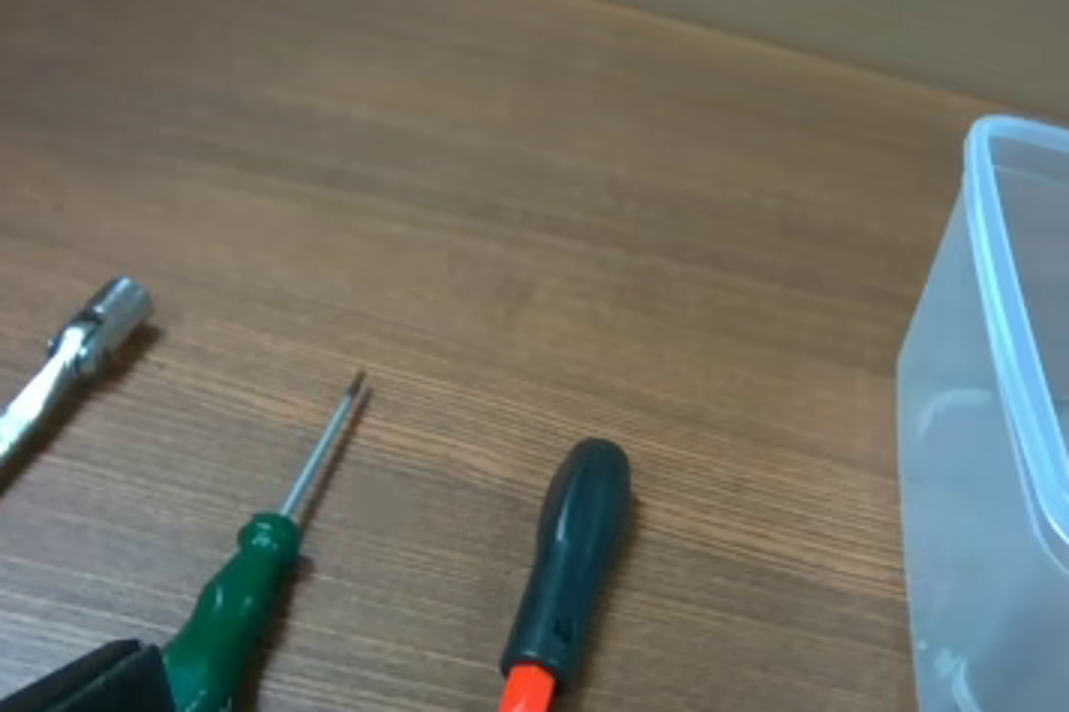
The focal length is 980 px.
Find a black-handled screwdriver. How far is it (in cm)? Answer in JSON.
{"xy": [590, 494], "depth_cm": 26.9}
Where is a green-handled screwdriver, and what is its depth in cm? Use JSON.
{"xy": [208, 653], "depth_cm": 21.8}
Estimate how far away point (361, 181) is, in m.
0.391
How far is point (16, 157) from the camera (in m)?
0.362
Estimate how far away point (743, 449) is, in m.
0.317
